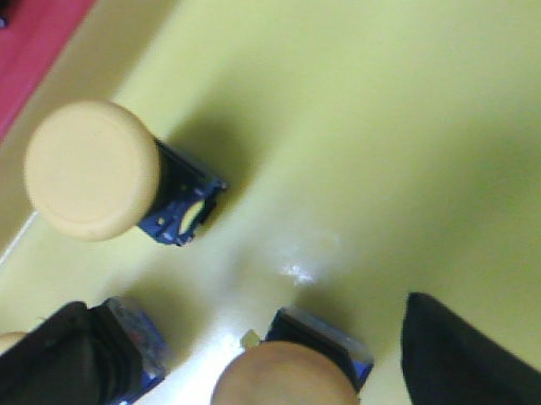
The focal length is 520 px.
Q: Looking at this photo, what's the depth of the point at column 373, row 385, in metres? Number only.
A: 0.197
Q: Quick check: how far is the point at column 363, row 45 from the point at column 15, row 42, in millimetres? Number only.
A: 153
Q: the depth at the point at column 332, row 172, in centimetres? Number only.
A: 20.4
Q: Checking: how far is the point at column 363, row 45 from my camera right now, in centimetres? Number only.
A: 20.5
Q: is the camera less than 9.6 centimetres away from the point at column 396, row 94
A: Nope
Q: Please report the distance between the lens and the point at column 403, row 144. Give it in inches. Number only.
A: 7.9
